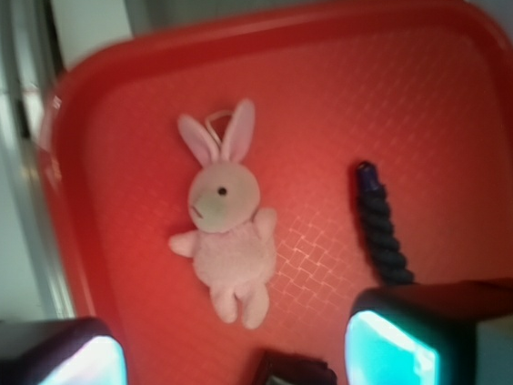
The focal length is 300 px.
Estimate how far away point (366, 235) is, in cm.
16.4
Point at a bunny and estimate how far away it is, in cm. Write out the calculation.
Position in the image: (229, 229)
Edge pixels: (189, 214), (276, 214)
Size in the image = 276 - 189 = 87 px
True size ≈ 4.0 cm
Depth = focal length * true size / size in the image = 300 * 4.0 / 87 = 13.8 cm
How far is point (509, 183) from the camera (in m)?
0.176
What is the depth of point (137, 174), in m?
0.158
